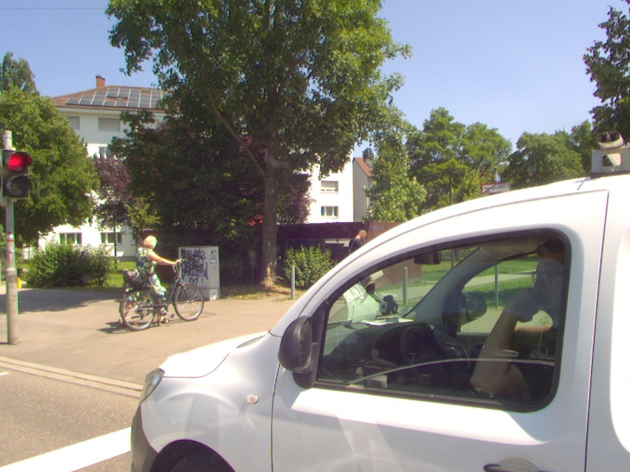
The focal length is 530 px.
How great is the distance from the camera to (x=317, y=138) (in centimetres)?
1609

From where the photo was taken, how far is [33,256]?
66.2ft

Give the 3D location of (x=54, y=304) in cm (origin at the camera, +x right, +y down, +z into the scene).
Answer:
(-661, 168, 1374)

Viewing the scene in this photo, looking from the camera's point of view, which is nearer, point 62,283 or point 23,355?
point 23,355

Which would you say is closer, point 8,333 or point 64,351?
point 64,351

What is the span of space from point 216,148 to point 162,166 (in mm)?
1953

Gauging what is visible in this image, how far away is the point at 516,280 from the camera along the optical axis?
176 centimetres

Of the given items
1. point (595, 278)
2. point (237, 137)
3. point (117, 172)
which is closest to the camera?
point (595, 278)

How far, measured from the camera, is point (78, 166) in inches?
1239

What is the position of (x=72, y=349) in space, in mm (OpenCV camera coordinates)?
(-3662, 1662, 8169)

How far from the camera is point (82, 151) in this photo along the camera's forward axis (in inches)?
1241

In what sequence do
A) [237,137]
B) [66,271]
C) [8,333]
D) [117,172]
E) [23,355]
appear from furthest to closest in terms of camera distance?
[117,172] > [66,271] > [237,137] > [8,333] > [23,355]

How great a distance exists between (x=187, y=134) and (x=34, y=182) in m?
9.02

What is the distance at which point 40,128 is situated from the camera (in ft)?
96.9

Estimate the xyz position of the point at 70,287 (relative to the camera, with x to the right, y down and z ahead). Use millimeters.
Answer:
(-8552, 1764, 18951)

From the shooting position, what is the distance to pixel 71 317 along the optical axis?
11.3 meters

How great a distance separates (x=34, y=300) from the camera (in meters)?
14.7

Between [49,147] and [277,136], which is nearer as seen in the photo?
[277,136]

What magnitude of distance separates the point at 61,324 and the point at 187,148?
25.4 ft

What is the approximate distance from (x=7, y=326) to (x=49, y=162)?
22.7m

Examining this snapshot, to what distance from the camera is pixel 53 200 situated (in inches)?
1142

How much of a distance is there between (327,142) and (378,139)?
308 centimetres

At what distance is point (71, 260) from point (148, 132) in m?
6.57
